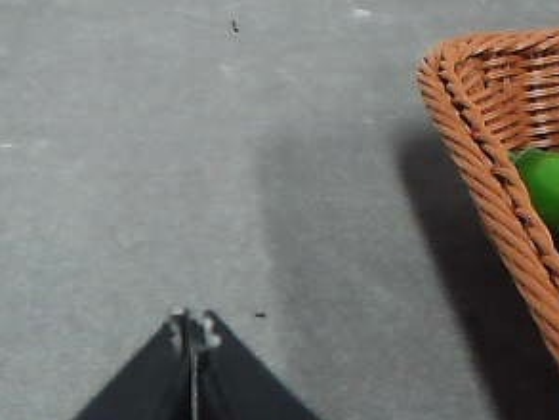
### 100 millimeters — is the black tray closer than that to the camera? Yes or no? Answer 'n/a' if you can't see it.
n/a

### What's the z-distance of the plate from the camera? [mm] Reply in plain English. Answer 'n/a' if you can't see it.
n/a

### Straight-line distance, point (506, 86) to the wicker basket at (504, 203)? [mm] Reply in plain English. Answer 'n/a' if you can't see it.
Roughly 107 millimeters in a straight line.

